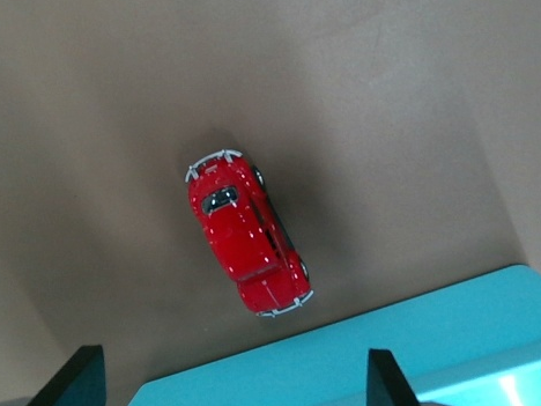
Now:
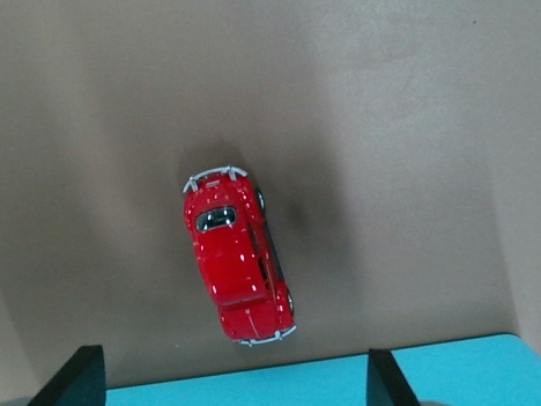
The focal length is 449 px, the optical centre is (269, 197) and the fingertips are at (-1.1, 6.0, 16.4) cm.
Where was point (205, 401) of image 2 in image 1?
[239, 374]
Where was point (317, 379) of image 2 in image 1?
[342, 339]
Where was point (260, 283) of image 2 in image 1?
[271, 254]
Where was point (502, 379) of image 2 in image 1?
[514, 305]
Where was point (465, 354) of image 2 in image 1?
[479, 291]
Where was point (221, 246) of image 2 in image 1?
[229, 226]
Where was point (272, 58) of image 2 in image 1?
[245, 41]
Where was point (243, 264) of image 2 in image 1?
[253, 240]
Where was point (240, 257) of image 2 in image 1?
[249, 234]
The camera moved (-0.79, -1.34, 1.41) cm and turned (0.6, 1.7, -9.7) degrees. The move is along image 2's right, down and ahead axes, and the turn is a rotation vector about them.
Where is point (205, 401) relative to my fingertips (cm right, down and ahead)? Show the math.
Same point in image 1: (239, 374)
Lens distortion: small
Without the rotation = (239, 374) rotated by (-0.6, -1.7, 9.7) degrees = (195, 371)
Shift in y = 371 - 401 = -30 px
Pixels from centre = 371 - 197 = 174 px
Depth = (focal length × move down - pixels from centre × move ahead) / shift = (449 × (-1.34) - 174 × 1.41) / (-30) = (-601.66 - 245.34) / (-30) = -847 / (-30) = 28.2 cm
Right of the camera ≈ -4.1 cm
Down from the camera ≈ 13.0 cm
Offset = (right, down, depth) - fingertips = (-4.1, 13.0, 28.2) - (-1.1, 6.0, 16.4) = (-3.0, 7.0, 11.8) cm
Between the fingers? no
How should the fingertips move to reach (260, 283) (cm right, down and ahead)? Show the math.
Same point in image 1: (271, 254)
Lens distortion: small
Without the rotation = (271, 254) rotated by (-0.6, -1.7, 9.7) degrees = (248, 257)
Shift in y = 257 - 283 = -26 px
Pixels from centre = 257 - 197 = 60 px
Depth = (focal length × move down - pixels from centre × move ahead) / shift = (449 × (-1.34) - 60 × 1.41) / (-26) = (-601.66 - 84.6) / (-26) = -686.26 / (-26) = 26.4 cm
Right of the camera = (x - centre x) × depth / focal length = (260 - 269) × 26.4 / 449 = -0.5 cm
Down from the camera = (y - centre y) × depth / focal length = (283 - 197) × 26.4 / 449 = 5.1 cm
Offset = (right, down, depth) - fingertips = (-0.5, 5.1, 26.4) - (-1.1, 6.0, 16.4) = (0.6, -0.9, 10.0) cm
Between the fingers? no
